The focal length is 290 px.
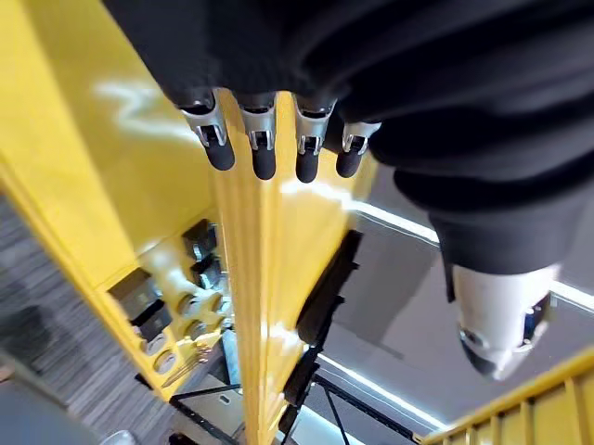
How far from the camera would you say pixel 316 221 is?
363 millimetres

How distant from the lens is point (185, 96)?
0.300ft

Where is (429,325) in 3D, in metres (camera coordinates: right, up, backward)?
(0.534, -0.367, -1.222)

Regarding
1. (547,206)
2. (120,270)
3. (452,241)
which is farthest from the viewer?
(120,270)

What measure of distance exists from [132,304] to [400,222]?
0.875 metres

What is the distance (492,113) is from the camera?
3.37 inches

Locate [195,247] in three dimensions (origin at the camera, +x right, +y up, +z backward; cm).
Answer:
(-34.2, -2.6, -92.2)

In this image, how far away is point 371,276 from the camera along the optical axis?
1.253 meters

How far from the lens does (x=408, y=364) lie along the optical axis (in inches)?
56.61

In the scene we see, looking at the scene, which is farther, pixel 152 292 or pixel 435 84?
pixel 152 292

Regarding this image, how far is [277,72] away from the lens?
7.8 centimetres

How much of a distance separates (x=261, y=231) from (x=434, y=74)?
0.179m

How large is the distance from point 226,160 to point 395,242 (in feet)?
3.381

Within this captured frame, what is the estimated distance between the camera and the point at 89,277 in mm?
671

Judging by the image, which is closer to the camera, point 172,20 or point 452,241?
point 172,20

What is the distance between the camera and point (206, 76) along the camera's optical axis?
8.0 centimetres

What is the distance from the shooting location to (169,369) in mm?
1123

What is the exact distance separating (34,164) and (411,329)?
134.3cm

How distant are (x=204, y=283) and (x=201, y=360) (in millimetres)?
482

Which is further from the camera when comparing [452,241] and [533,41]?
[452,241]

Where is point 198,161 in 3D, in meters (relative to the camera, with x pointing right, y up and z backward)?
(-0.283, 0.210, -0.784)

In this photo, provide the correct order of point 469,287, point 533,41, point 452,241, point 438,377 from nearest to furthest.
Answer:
point 533,41
point 452,241
point 469,287
point 438,377

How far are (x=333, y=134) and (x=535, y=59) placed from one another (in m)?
0.165
